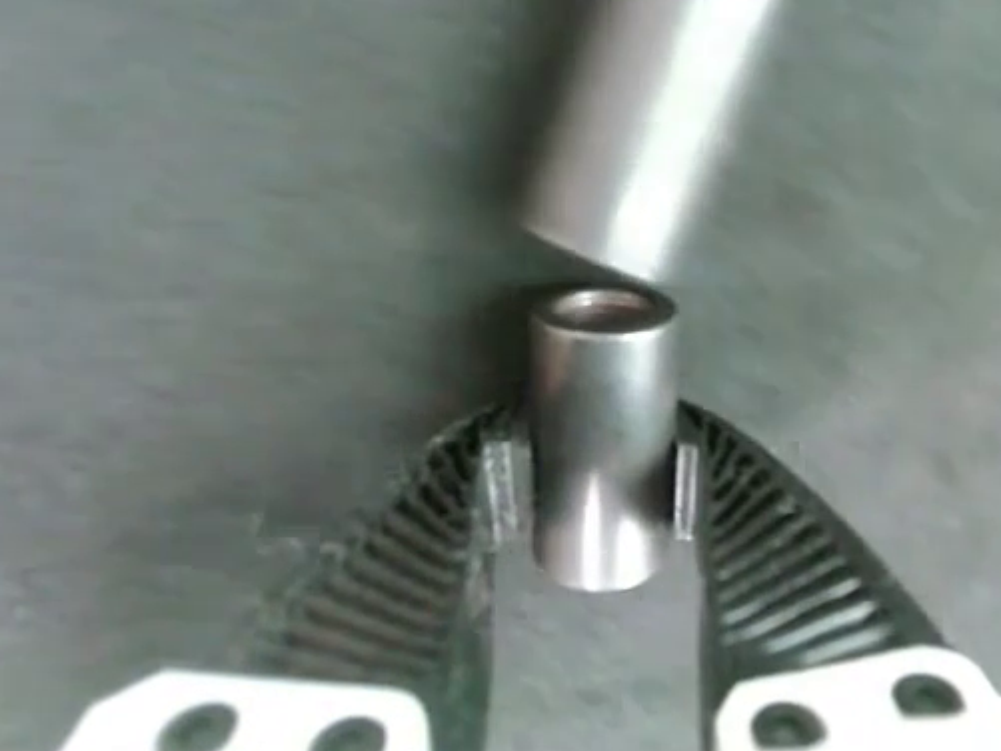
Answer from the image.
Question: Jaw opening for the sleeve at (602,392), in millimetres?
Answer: 19 millimetres

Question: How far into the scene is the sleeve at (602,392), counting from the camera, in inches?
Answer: 4.4 inches

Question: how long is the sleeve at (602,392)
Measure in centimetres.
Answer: 4.0 centimetres

